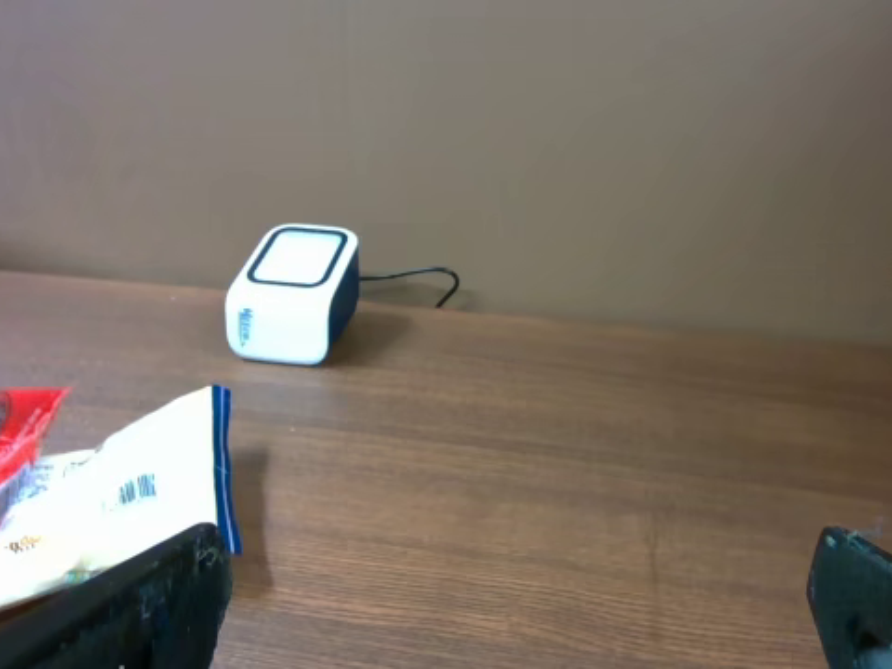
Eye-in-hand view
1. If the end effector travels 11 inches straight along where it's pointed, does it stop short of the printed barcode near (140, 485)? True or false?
false
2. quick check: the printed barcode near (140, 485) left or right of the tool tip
left
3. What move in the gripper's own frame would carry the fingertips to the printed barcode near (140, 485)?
left 7.6 inches, down 4.9 inches, forward 6.7 inches
